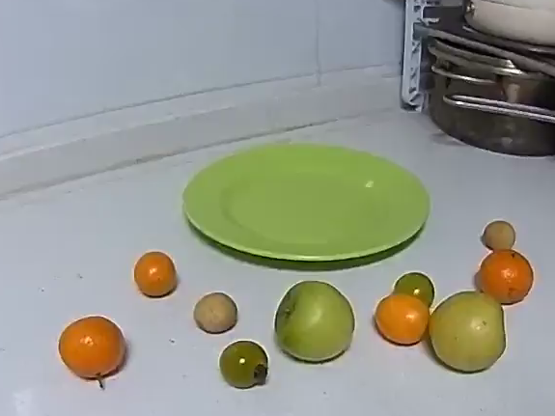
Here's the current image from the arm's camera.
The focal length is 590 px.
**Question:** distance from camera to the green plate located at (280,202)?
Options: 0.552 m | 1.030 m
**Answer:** 0.552 m

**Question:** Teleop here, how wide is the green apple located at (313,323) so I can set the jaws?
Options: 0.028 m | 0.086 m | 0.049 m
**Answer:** 0.049 m

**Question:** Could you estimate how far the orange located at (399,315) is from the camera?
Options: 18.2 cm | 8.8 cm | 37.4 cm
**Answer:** 37.4 cm

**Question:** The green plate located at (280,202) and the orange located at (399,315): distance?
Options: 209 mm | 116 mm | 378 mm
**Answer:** 209 mm

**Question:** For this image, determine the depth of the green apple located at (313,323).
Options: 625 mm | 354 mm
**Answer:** 354 mm

